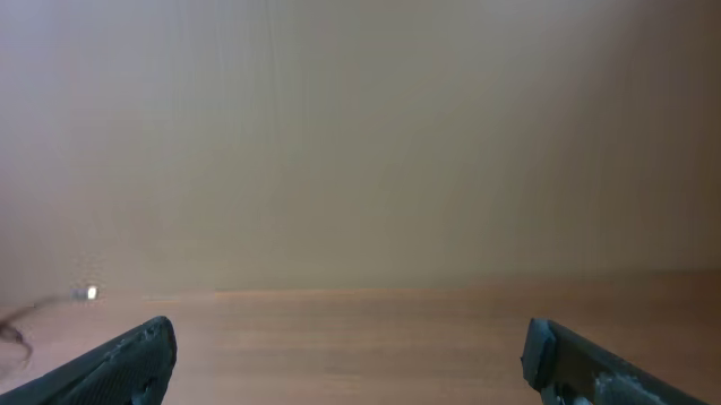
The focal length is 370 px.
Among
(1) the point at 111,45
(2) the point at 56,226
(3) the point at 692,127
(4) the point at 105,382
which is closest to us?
(4) the point at 105,382

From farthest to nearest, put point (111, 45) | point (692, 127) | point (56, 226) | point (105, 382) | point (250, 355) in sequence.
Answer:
point (56, 226) > point (111, 45) > point (692, 127) > point (250, 355) > point (105, 382)

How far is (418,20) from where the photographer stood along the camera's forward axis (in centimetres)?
55.0

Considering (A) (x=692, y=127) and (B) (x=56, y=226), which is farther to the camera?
(B) (x=56, y=226)

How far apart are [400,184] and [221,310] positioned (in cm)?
37.3

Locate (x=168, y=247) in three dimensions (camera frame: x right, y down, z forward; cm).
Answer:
(-37.1, 8.6, 70.0)

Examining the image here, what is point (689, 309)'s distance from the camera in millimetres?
486

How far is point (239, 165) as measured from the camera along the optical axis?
0.641 meters

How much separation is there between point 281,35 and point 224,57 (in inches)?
4.05

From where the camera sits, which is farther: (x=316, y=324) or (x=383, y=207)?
(x=383, y=207)

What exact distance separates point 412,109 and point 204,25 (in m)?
0.365

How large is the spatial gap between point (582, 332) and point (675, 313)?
132mm

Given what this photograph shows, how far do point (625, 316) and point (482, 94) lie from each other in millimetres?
364

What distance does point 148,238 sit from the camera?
70.1 centimetres

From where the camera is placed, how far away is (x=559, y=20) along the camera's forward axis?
52.8cm

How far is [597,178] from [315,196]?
453 mm

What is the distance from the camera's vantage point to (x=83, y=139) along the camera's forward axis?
66.7 cm

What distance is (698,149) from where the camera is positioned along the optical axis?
54.3 cm

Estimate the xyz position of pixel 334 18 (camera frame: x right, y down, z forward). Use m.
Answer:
(-0.040, -0.284, 0.564)

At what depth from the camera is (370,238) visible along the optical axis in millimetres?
644

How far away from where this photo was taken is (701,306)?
1.605 feet

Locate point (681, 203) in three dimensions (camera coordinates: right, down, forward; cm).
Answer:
(49.5, 0.1, 56.5)
